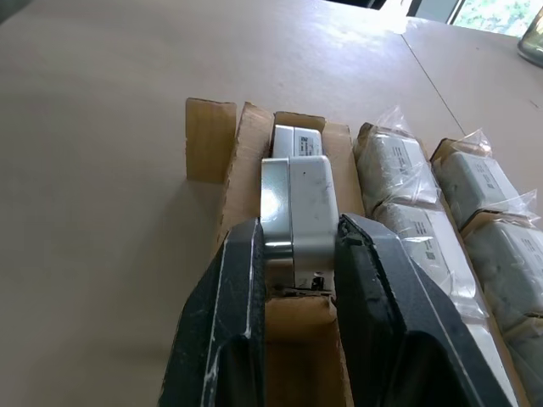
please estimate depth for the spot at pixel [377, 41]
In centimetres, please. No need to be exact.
38 cm.
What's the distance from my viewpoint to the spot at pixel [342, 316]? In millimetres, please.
79 mm.
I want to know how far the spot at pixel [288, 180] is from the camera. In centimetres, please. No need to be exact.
11 cm.
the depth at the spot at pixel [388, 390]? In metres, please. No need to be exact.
0.06 m.
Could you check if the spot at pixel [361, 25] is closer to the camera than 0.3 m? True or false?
False.
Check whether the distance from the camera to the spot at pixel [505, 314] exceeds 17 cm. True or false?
False.
